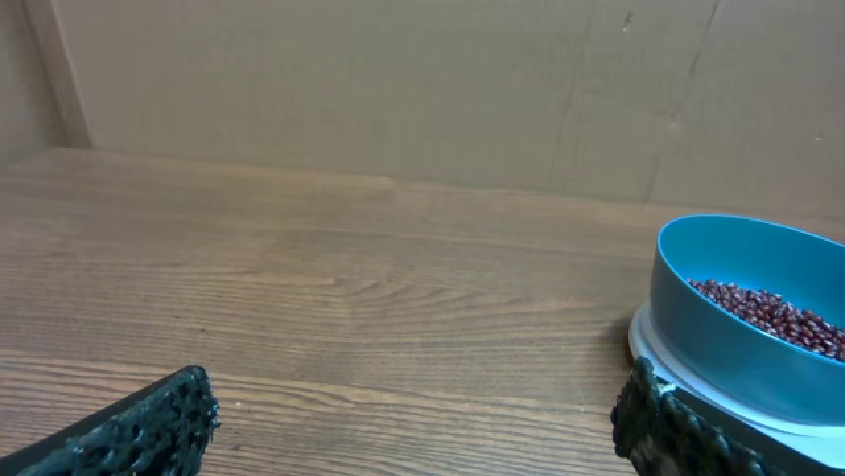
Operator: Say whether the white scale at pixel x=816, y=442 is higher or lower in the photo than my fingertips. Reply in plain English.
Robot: The white scale at pixel x=816, y=442 is lower in the photo.
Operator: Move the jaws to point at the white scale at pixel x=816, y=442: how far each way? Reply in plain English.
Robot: To line the gripper up with the white scale, it should move 23.0 centimeters right and 14.4 centimeters down.
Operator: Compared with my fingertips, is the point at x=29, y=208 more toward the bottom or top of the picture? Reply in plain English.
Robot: The point at x=29, y=208 is closer to the top edge than the fingertips.
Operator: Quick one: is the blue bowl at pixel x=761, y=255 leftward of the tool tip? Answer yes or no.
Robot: No
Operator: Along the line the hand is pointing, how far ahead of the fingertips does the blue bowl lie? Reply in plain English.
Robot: Depth-wise, along the approach, the blue bowl lies in front of the fingers by 23.3 centimeters.
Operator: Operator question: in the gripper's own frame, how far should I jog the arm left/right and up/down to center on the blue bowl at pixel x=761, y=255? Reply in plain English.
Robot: The alignment correction needed for the blue bowl at pixel x=761, y=255 in the tool frame is 27.3 centimeters right and 9.1 centimeters down.
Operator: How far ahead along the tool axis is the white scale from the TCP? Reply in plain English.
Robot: Projected onto the approach axis, the distance from the fingertips to the white scale comes to 10.2 centimeters.
